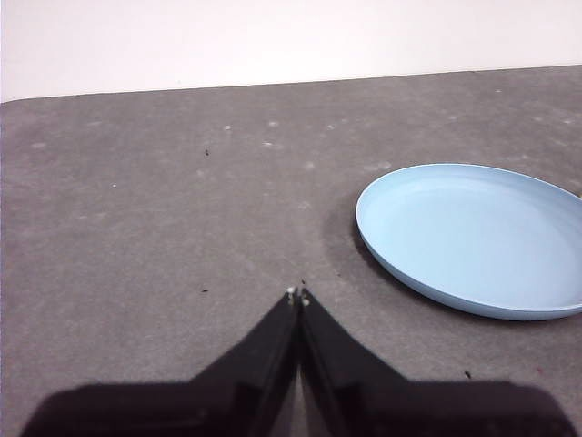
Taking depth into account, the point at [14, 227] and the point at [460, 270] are 15.1 inches apart.
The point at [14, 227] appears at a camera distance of 14.6 inches.
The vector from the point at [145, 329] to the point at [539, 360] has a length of 9.8 inches.
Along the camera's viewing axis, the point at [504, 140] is 21.0 inches out.
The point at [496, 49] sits 31.8 inches from the camera.
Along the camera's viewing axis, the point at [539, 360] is 9.9 inches out.
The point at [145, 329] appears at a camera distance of 10.7 inches.
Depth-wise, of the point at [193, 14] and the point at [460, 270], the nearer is the point at [460, 270].
